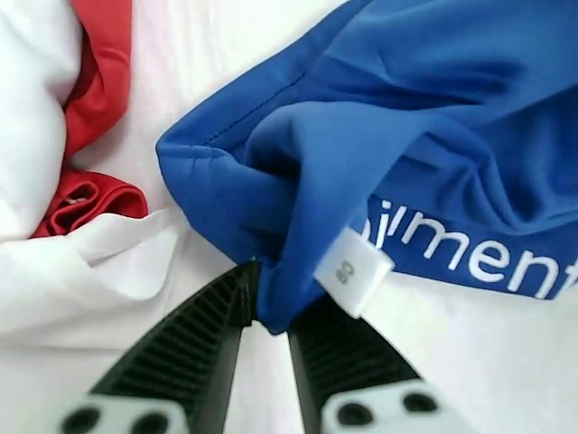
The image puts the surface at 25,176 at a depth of 13.7 centimeters.
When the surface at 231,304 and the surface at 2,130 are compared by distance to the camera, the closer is the surface at 231,304.
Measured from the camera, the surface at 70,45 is 15.0 centimeters away.
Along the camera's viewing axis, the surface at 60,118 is 14.6 centimeters out.
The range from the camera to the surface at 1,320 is 14.0 centimeters.
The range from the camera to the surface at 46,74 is 14.2 centimeters.
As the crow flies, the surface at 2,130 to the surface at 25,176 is 1.6 centimeters.
